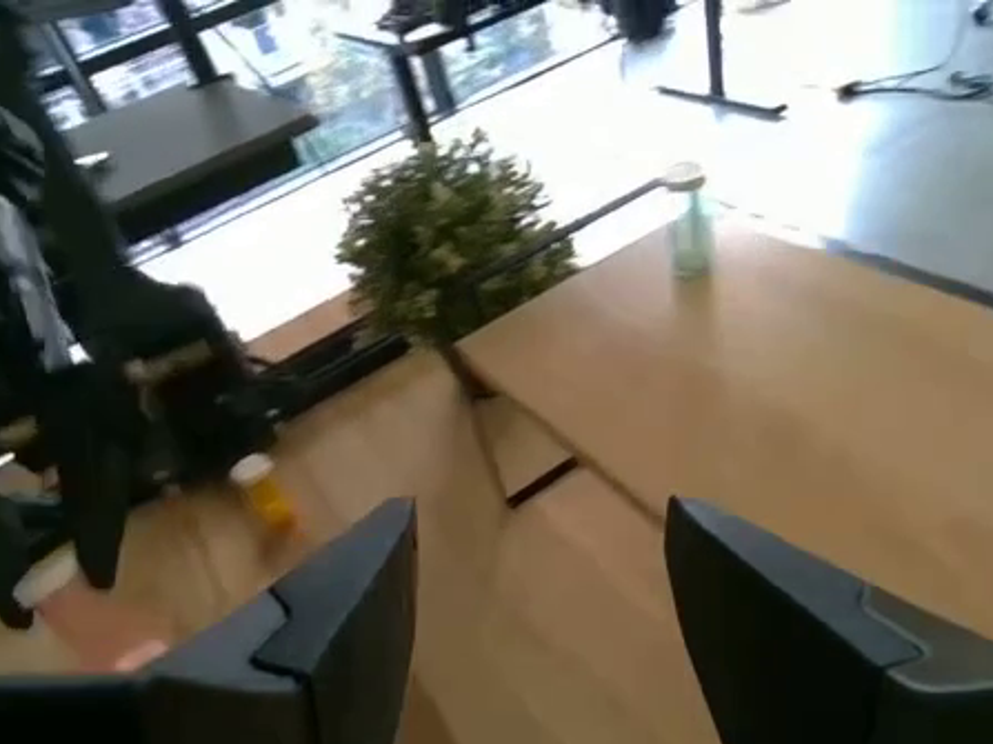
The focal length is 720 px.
If you want to line up with the pale green bottle at pixel 685,181, is it a left or a right move? Looks like right.
How far from the camera would you say the pale green bottle at pixel 685,181 is? That's 39.3 centimetres.
